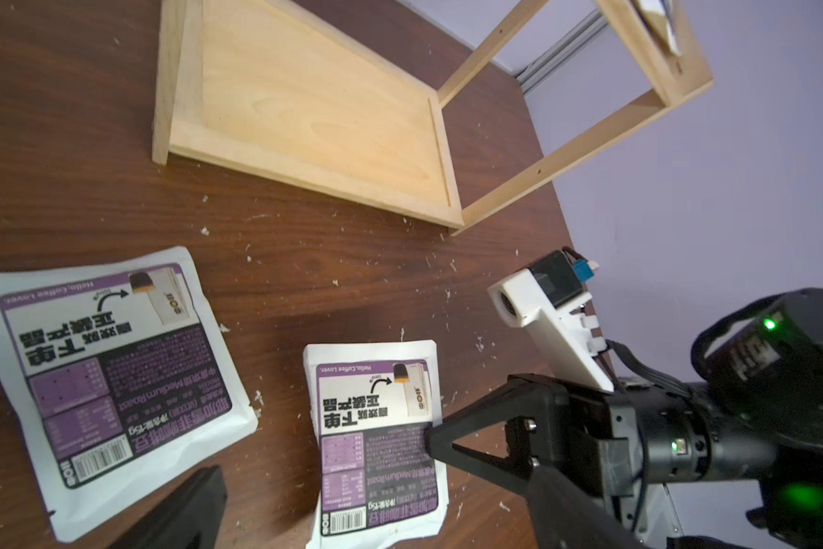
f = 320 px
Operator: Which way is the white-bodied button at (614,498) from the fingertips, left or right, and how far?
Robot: I don't see the white-bodied button anywhere in the frame.
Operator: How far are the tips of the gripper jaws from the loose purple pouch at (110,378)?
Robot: Right now, the loose purple pouch at (110,378) is 15.7 centimetres from the gripper tips.
